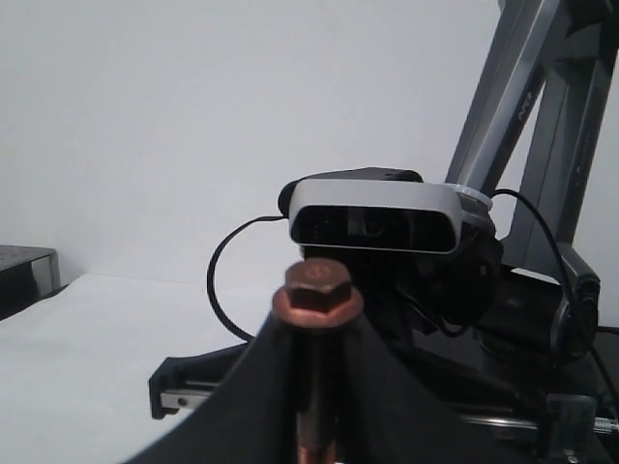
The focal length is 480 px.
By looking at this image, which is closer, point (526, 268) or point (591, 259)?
point (526, 268)

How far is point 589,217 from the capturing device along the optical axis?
0.743m

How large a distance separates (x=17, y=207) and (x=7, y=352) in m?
0.381

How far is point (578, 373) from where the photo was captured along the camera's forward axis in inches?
16.40

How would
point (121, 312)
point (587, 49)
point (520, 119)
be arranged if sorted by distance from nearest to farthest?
point (520, 119) → point (587, 49) → point (121, 312)

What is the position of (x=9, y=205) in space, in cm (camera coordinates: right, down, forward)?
(-56.1, -1.1, 90.0)

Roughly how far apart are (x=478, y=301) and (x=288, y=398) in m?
0.207

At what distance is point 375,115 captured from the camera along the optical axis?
0.759 meters

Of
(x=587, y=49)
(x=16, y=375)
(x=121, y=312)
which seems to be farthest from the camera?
(x=121, y=312)

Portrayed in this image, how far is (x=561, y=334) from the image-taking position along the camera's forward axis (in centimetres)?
37.6

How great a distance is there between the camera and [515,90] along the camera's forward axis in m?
0.358

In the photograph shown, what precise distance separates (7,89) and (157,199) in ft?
1.063

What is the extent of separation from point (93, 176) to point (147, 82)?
0.199 m

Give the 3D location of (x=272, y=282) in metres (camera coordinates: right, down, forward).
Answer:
(-0.067, 0.126, 0.840)

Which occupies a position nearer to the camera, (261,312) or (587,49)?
(587,49)

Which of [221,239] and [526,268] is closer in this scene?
[526,268]

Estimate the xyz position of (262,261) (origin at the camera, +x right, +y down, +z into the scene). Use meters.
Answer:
(-0.083, 0.088, 0.836)

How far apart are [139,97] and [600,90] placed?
2.208 feet

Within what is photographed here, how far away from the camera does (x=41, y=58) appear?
32.41 inches

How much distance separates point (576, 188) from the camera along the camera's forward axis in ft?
1.386

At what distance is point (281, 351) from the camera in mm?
92

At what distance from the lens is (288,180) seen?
0.802 metres

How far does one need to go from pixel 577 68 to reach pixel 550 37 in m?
0.081
